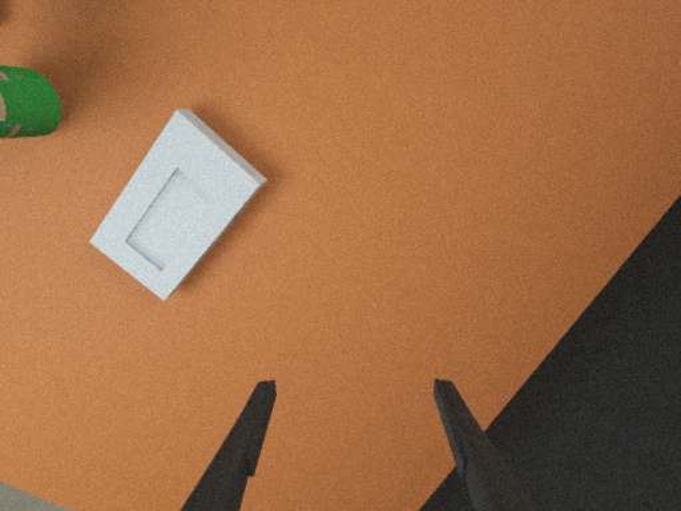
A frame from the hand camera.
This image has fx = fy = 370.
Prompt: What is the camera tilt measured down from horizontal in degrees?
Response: 68 deg

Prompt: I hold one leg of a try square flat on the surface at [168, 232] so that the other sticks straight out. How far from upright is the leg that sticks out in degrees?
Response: 0 deg

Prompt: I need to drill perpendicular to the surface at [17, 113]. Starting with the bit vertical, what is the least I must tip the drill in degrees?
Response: 90 deg

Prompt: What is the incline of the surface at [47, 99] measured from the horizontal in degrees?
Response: 90 deg

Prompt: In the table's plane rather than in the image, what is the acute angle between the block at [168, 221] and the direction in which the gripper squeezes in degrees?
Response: 46 deg

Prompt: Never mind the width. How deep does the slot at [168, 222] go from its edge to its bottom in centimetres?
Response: 0.4 cm

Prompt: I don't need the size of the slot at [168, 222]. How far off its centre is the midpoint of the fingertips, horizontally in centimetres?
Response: 17.3 cm

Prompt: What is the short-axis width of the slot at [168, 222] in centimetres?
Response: 4.1 cm

